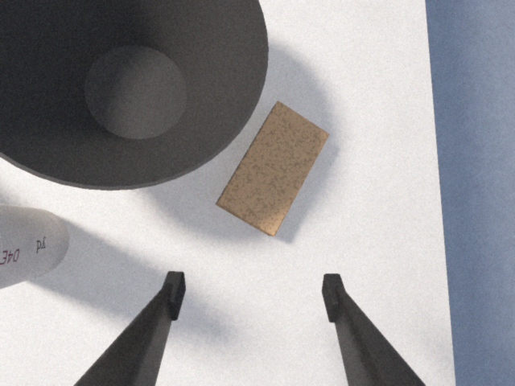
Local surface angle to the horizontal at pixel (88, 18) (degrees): 57
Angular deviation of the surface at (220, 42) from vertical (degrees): 31
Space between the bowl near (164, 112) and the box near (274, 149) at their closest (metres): 0.038
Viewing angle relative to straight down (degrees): 13
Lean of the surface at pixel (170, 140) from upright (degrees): 33
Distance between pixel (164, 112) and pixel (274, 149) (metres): 0.091
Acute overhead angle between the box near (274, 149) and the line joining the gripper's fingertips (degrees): 61
